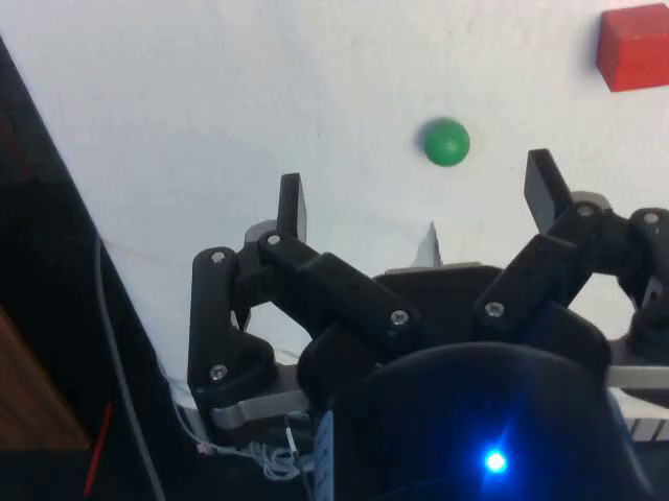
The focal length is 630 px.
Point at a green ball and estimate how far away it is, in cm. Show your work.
Location: (445, 141)
Edge pixels: (446, 119), (446, 166)
Size in the image = 166 - 119 = 47 px
True size ≈ 4.3 cm
Depth = focal length · true size / size in the image = 630 · 4.3 / 47 = 57.6 cm
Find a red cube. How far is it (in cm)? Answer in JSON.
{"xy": [633, 49], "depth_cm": 50.1}
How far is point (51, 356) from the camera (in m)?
1.087
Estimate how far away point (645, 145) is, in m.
0.625
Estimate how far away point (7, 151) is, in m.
1.362
